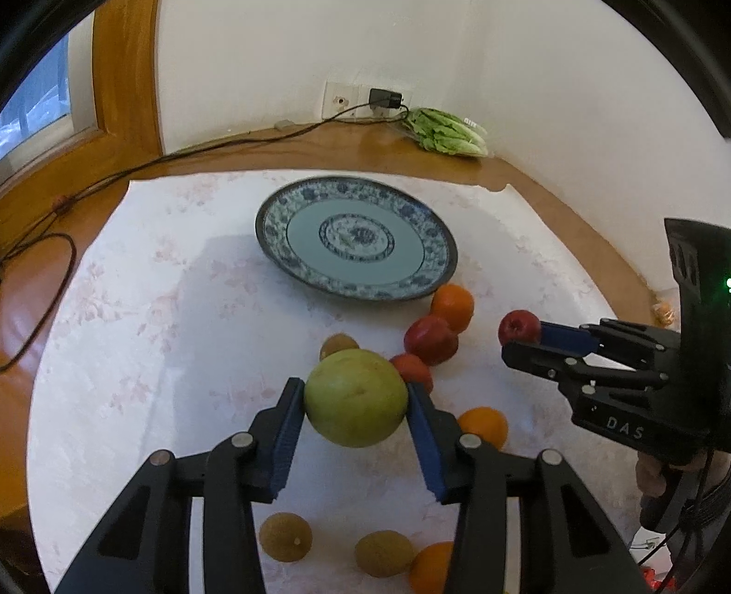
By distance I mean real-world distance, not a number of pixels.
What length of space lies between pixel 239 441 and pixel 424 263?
0.670ft

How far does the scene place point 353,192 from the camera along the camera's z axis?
0.952 ft

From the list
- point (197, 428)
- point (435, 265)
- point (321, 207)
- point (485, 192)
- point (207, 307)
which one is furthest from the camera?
point (485, 192)

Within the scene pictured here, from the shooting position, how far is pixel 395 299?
19.3 cm

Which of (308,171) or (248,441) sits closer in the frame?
(248,441)

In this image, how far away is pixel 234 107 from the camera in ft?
1.25

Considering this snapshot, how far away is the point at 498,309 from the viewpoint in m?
0.23

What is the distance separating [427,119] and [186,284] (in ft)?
1.84

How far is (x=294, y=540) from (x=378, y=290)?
0.546 ft

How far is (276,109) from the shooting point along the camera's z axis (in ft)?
1.44

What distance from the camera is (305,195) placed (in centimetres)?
26.7

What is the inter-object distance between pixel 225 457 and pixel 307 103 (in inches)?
23.73

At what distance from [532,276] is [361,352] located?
0.25 metres

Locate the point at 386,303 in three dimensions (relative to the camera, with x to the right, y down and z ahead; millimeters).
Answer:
(15, 5, 208)

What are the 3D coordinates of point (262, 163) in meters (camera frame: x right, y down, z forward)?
(-0.141, -0.188, 0.347)

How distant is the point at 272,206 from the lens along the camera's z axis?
0.773 ft

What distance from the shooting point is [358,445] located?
0.10 m

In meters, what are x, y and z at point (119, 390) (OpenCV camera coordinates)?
(-0.150, 0.055, 0.117)

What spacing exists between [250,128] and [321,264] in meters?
0.41

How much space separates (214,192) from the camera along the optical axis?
270mm

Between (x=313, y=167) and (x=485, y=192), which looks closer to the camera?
(x=313, y=167)

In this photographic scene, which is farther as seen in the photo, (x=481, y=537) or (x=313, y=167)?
(x=313, y=167)

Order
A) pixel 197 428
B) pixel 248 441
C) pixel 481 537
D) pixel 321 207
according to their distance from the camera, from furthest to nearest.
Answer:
pixel 321 207 → pixel 197 428 → pixel 248 441 → pixel 481 537
